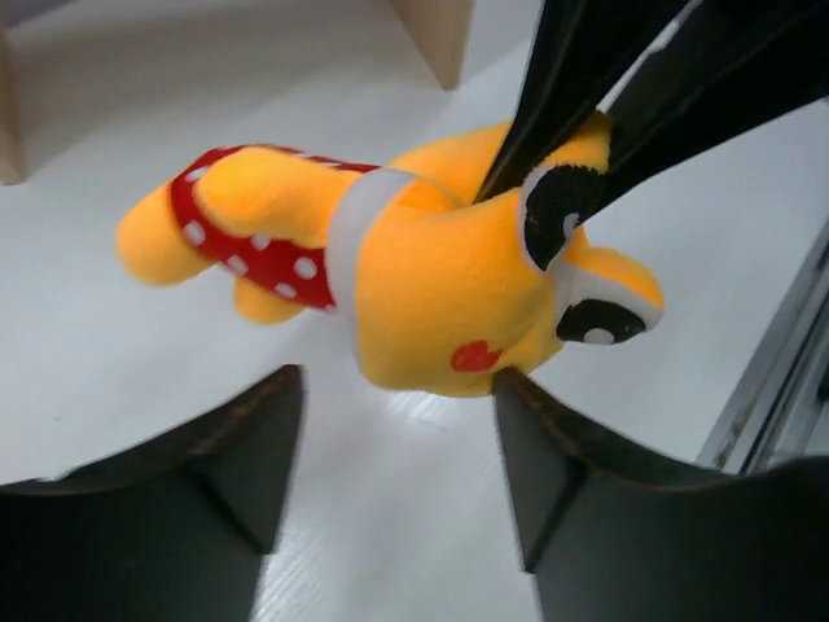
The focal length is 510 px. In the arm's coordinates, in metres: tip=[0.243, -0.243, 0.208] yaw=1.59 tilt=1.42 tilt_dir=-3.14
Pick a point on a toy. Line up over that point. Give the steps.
Toy: pixel (450, 290)
Going straight down, the gripper lands at: (398, 373)
Error right in the picture ≈ 0.011 m
Error up in the picture ≈ 0.006 m
Picture right, in the arm's axes = (cos(yaw), sin(yaw)) = (cos(1.59), sin(1.59)) = (-0.019, 1.000)
Picture up, in the arm's axes = (-sin(yaw), cos(yaw)) = (-1.000, -0.019)
Move = error right × picture right + error up × picture up = 0.011 × (-0.019, 1.000) + 0.006 × (-1.000, -0.019) = (-0.006, 0.011) m
Goal = tip + move = (0.243, -0.243) + (-0.006, 0.011) = (0.237, -0.232) m
Distance to move = √((-0.006)² + 0.011²) = 0.013 m
Lined up already (within 0.02 m)? 0.013 < 0.02, so yes
